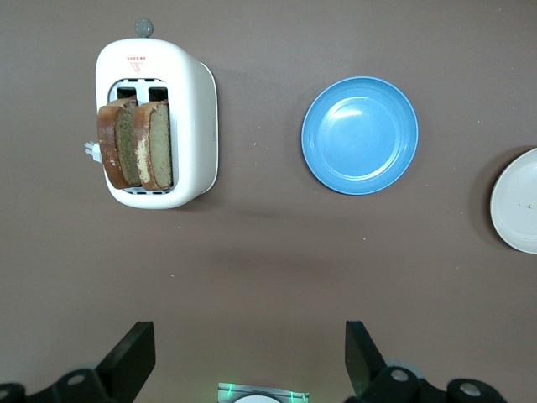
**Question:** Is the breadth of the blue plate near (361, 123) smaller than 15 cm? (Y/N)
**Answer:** N.

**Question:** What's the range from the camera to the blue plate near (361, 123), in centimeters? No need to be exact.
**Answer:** 56 cm.

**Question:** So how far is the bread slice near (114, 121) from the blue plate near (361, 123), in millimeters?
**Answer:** Estimated: 391 mm.

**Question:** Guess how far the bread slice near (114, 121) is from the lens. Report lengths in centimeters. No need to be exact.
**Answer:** The bread slice near (114, 121) sits about 36 cm away.

